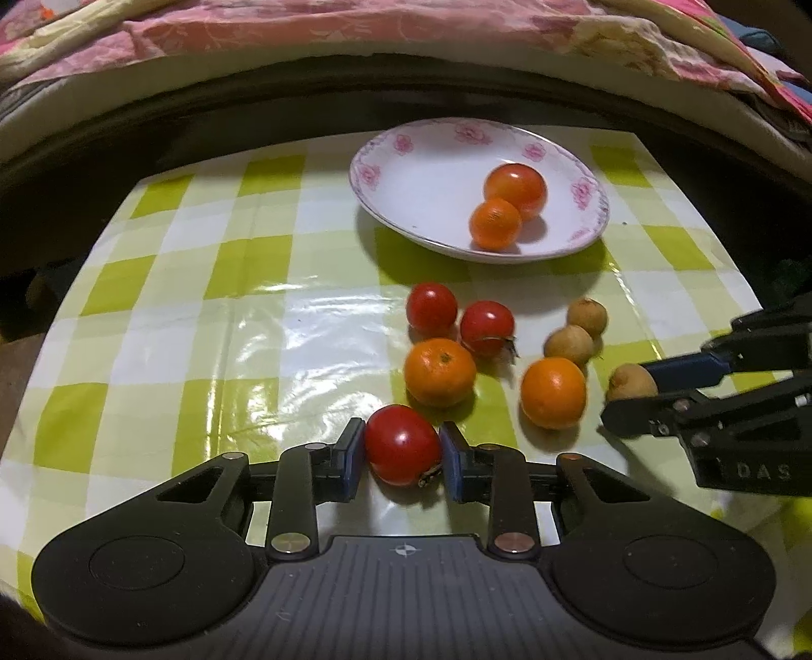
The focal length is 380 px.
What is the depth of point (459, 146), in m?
0.30
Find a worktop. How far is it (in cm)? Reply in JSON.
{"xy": [202, 304], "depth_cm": 21.2}
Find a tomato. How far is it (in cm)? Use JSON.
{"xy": [403, 444], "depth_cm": 13.3}
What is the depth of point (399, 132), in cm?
28.0
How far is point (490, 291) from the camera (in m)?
0.22
